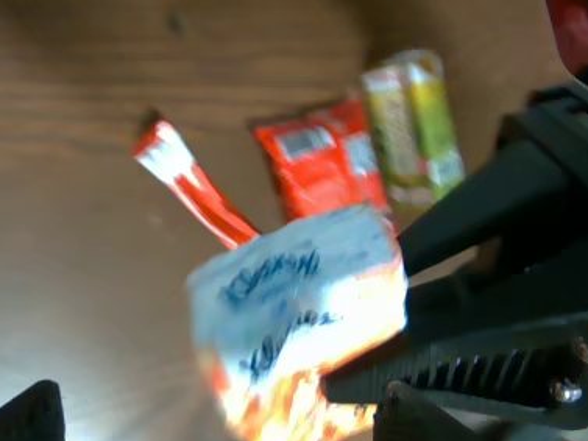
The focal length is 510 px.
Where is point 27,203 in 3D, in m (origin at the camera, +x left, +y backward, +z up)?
(0.168, -0.298, 0.011)

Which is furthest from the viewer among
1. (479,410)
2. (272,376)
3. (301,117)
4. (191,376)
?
(301,117)

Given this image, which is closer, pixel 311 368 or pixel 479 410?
pixel 311 368

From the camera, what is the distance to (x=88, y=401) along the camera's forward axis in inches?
12.77

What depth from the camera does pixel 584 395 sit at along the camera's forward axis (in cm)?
13.8

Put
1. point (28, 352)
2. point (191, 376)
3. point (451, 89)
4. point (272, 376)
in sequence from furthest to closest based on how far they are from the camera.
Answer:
point (451, 89) > point (191, 376) > point (28, 352) > point (272, 376)

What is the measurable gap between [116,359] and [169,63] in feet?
0.70

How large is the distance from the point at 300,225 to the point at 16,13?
0.905 ft

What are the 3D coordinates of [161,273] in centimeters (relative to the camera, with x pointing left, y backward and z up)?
(9.6, -35.6, -3.8)

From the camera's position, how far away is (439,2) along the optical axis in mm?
538

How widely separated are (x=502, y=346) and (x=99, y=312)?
274mm

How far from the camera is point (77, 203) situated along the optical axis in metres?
0.32

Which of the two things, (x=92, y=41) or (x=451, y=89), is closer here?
(x=92, y=41)

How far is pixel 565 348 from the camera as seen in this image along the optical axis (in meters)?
0.13

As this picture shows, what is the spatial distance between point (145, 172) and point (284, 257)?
0.857ft

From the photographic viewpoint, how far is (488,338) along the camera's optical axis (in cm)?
12.3

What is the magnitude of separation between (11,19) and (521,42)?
0.56 metres

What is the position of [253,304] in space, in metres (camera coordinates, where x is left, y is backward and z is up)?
(0.009, -0.106, -0.018)

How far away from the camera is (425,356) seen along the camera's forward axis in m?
0.12

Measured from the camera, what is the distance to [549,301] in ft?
0.40

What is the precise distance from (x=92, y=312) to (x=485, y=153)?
0.46 m

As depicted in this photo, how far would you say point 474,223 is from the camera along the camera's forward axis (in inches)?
5.61
